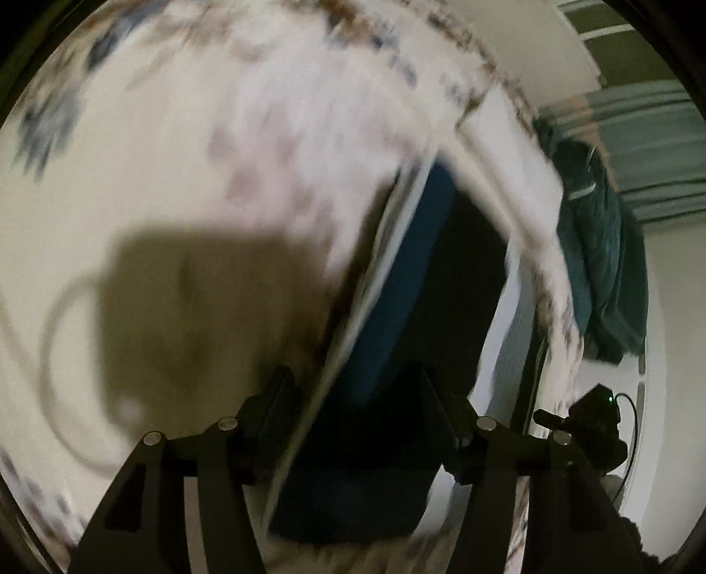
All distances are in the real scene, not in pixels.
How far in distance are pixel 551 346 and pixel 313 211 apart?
53.5 cm

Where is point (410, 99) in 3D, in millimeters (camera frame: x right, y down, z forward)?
(58, -207, 216)

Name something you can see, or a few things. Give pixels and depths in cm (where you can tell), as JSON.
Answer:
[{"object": "white patterned bed cover", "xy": [154, 154], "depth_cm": 9.2}, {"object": "teal cloth", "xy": [605, 264]}]

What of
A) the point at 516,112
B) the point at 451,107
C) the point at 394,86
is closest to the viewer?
the point at 394,86

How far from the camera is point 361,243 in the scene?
0.162 metres

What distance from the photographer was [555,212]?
37.2 centimetres

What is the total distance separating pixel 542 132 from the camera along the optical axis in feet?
2.059

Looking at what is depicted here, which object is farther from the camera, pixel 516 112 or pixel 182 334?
pixel 516 112

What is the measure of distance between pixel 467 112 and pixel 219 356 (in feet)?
1.386

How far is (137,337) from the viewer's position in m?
0.088

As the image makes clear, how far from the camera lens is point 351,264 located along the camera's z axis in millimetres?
155

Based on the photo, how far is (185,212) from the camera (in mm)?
103

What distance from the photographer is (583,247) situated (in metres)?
0.567

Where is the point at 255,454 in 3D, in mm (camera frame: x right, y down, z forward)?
(-28, 44, 65)

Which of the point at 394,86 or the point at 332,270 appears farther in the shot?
the point at 394,86

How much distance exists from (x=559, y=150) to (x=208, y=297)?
933mm

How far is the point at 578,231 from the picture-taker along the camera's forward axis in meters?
0.552

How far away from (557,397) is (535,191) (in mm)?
476
